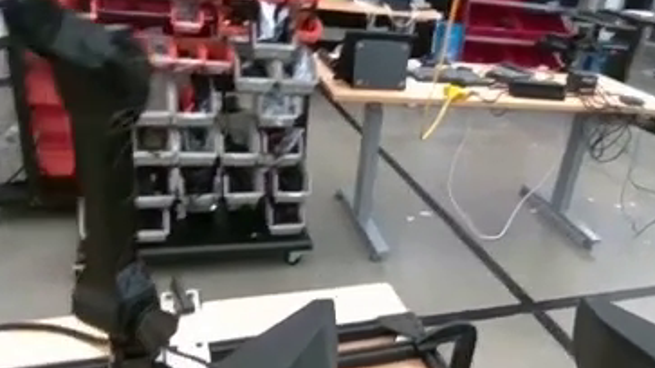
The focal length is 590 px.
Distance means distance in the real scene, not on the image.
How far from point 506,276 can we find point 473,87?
2.873ft

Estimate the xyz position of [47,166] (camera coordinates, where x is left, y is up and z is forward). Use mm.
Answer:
(1212, 68, 2718)

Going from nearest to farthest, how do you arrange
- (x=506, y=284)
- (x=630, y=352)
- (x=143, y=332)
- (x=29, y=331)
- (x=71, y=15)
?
(x=630, y=352) < (x=71, y=15) < (x=143, y=332) < (x=29, y=331) < (x=506, y=284)

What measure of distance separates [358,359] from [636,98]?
2591 millimetres

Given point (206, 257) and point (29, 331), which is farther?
point (206, 257)

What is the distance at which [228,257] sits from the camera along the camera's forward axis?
259.8 cm

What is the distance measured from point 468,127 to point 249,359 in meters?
4.659

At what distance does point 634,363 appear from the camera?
0.076 m

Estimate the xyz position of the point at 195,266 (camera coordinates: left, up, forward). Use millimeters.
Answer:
(540, -346, 2498)

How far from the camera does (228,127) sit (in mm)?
2405

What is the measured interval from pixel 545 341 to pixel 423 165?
178.7cm

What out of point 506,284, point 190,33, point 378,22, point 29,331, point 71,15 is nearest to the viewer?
point 71,15

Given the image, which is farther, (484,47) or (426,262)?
(484,47)

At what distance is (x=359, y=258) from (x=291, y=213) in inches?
14.74

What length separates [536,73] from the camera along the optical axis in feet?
9.296

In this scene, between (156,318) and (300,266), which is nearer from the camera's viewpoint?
(156,318)

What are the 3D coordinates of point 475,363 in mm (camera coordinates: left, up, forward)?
(-539, -653, 2044)

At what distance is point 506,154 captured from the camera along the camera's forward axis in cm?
410.1

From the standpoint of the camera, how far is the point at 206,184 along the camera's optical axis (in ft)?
8.116

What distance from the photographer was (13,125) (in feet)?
8.733

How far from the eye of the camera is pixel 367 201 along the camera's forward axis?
2902 millimetres

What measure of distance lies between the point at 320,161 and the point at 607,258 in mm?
1788

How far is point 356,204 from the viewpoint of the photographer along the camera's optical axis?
294.4 centimetres
